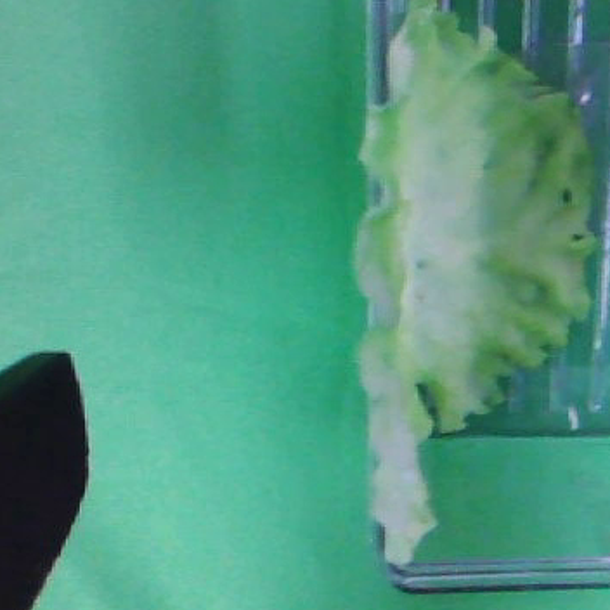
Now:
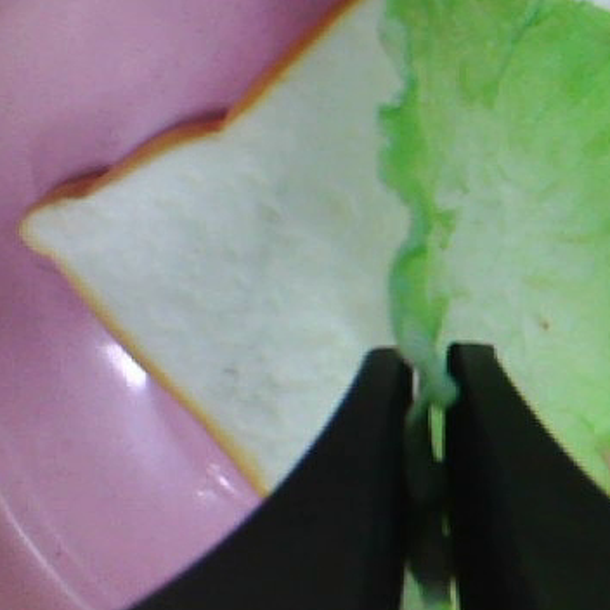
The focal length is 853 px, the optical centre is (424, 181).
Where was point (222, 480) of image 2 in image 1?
out of view
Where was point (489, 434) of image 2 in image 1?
on the gripper
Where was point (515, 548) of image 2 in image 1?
on the gripper
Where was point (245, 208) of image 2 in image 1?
out of view
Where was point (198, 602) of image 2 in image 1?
on the gripper
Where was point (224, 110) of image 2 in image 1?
out of view
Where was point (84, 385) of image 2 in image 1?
out of view
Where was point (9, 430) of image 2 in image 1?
out of view
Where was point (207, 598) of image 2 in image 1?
on the gripper
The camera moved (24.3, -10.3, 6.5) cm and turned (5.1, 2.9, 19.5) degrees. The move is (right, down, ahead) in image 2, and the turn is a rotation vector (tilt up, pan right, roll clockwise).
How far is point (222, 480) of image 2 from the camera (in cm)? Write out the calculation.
Same point in image 1: out of view, so can't triangulate
Depth by eye ≈ 17.6 cm
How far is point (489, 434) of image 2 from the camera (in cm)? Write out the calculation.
Same point in image 1: it moves with the camera, so can't triangulate
Depth by eye ≈ 9.1 cm
